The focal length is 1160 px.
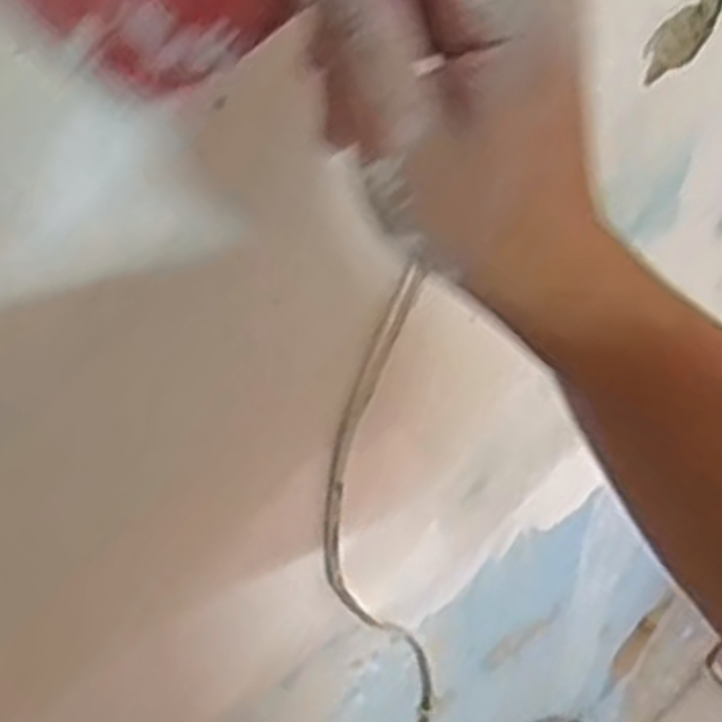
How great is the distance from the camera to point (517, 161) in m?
0.314

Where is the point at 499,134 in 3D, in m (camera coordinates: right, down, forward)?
(0.037, -0.061, 0.308)

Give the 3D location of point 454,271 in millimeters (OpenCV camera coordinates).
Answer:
(27, -26, 336)

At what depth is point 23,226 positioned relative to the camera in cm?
36.9

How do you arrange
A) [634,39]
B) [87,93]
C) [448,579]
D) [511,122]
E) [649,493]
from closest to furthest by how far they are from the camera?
[511,122] < [87,93] < [649,493] < [634,39] < [448,579]

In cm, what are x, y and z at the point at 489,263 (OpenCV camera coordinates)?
(3.7, -2.8, 33.1)

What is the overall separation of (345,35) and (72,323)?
0.534ft

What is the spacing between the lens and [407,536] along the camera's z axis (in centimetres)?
74.2

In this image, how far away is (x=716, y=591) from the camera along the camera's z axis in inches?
15.88

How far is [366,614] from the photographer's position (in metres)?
0.764

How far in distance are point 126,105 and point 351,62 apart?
8.4 centimetres

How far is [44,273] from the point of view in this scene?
1.280 feet

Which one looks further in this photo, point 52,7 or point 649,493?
point 649,493

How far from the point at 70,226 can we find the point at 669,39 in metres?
0.358

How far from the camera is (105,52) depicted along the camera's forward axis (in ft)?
1.105

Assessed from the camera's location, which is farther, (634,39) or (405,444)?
(405,444)

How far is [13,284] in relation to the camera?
1.257 feet

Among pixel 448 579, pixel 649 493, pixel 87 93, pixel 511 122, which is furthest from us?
pixel 448 579

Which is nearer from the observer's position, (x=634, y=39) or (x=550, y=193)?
(x=550, y=193)

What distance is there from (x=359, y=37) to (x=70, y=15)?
0.273 feet

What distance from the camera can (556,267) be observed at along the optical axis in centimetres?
33.6

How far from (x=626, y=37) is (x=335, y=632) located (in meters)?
0.402

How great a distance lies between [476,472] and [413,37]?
50.7 centimetres
